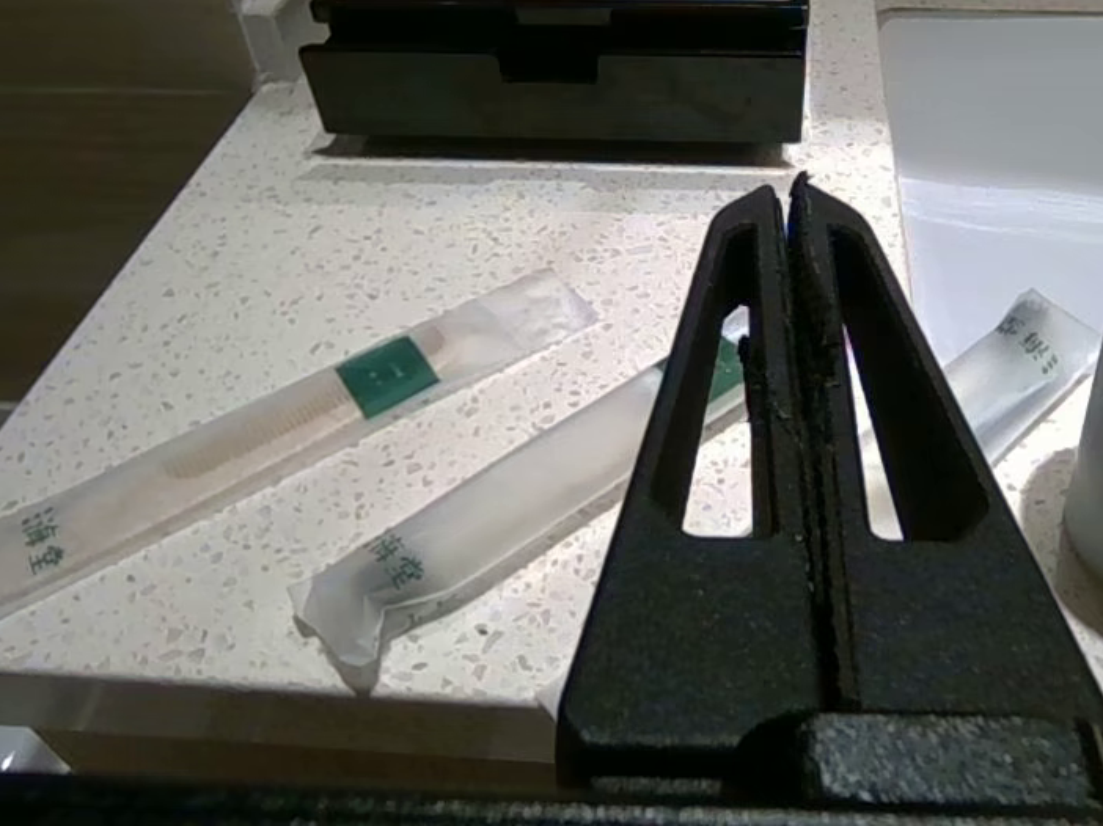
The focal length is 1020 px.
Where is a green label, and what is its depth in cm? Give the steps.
Pixel: (390, 372)
Opposite edges: (350, 394), (422, 354)
Span in pixels = sqrt((422 - 350)^2 + (394 - 354)^2) = 82 px
Real span: about 2.8 cm
Distance = focal length * real span / span in pixels = 1020 * 2.8 / 82 = 34.8 cm
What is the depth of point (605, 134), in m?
0.451
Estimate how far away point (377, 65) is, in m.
0.437
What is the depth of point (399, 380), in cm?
35.5
